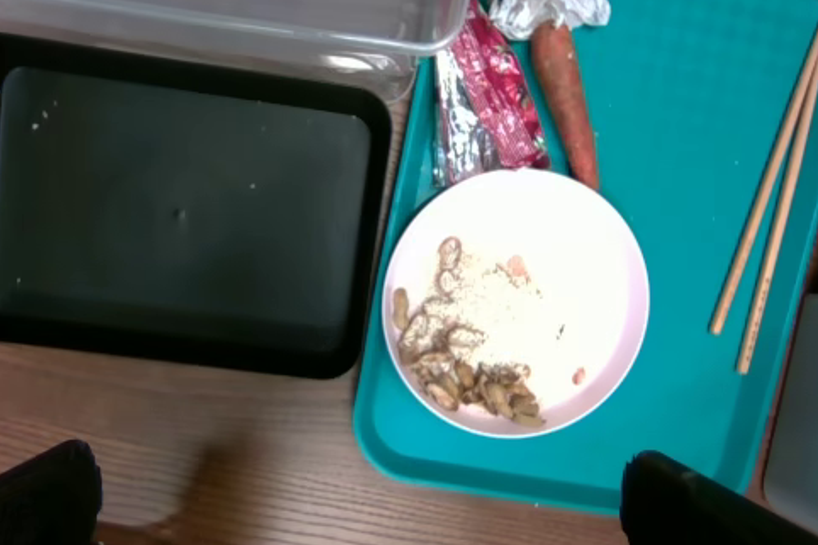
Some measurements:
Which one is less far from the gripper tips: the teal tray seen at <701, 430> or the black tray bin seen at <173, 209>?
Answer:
The black tray bin is nearer.
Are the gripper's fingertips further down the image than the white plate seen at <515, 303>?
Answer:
Yes.
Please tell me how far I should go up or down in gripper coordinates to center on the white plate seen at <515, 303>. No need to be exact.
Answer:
The up/down move of the end effector in its own frame that lines it up with the white plate seen at <515, 303> is 114 mm down.
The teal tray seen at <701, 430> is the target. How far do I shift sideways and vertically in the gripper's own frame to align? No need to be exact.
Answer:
The alignment correction needed for the teal tray seen at <701, 430> in the end effector's frame is 259 mm right and 216 mm down.
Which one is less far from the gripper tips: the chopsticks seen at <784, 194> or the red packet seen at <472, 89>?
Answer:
The red packet is nearer.
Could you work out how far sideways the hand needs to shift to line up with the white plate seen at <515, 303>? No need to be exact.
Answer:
I'd say 107 mm right.
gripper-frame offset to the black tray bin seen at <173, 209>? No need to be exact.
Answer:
The gripper should go 130 mm left, 52 mm down and 288 mm forward.
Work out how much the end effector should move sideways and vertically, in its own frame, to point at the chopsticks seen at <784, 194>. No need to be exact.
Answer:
To line the gripper up with the chopsticks seen at <784, 194> in its own frame, it should move 308 mm right and 48 mm down.
